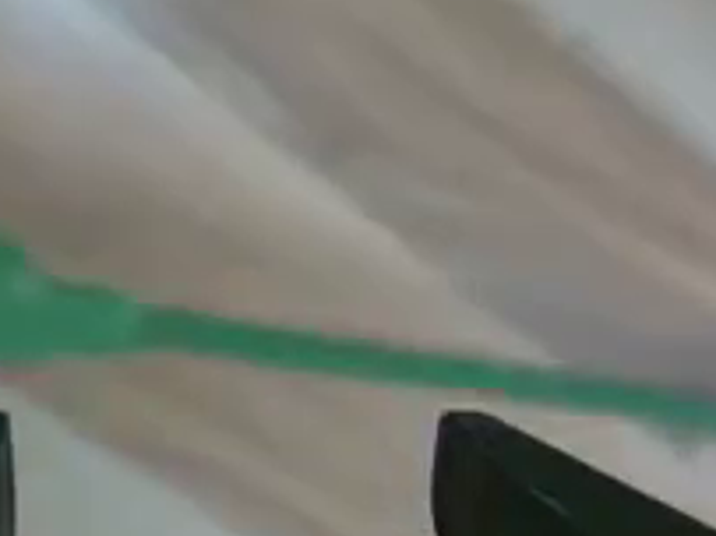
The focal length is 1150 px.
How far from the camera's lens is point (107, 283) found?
13.8cm

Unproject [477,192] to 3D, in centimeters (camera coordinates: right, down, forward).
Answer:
(1.5, -1.0, 15.9)

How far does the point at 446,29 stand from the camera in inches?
6.00

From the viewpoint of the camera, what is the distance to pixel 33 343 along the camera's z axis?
4.91 inches

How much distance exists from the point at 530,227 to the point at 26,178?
70 millimetres

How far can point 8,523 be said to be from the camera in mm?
94

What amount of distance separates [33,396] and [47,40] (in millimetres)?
43

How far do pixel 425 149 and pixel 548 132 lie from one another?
0.02 metres

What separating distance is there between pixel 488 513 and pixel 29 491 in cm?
6.6

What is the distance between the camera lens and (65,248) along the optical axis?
135 millimetres

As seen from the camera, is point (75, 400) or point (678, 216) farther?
point (678, 216)

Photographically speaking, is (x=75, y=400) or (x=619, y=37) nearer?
(x=75, y=400)

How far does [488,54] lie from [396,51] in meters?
0.01

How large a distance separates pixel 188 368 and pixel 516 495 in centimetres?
6.3

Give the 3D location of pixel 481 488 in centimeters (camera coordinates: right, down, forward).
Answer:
(1.0, 1.8, 9.8)

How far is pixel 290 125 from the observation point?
145mm

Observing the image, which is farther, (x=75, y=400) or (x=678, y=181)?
(x=678, y=181)

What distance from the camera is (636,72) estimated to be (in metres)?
0.17

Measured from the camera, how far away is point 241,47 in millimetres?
141

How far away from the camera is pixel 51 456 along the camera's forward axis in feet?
0.45

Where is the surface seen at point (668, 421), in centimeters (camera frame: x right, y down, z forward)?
(4.4, 2.3, 17.9)
